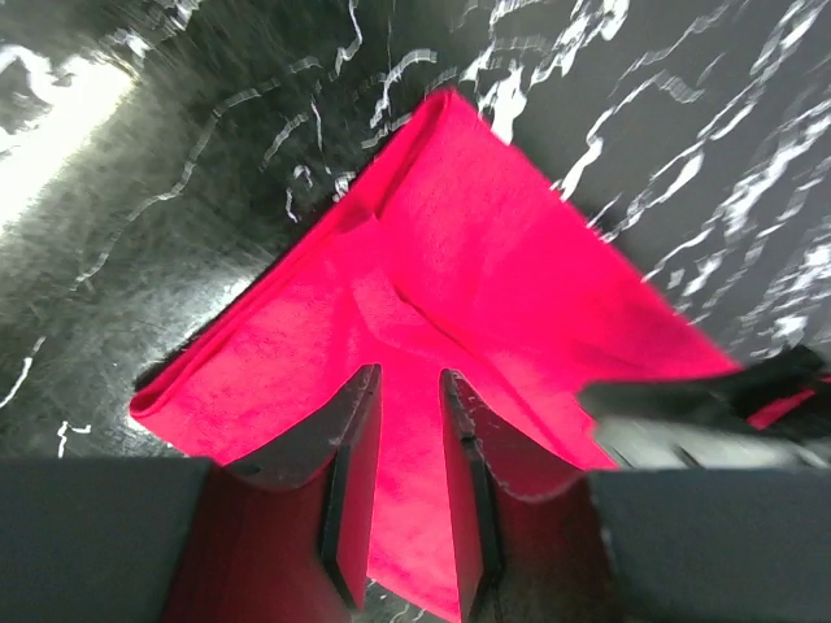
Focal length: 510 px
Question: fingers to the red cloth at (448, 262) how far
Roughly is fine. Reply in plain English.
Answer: 4 in away.

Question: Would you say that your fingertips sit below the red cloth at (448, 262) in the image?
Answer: Yes.

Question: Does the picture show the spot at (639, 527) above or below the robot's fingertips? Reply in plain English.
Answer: The spot at (639, 527) appears below the robot's fingertips in the picture.

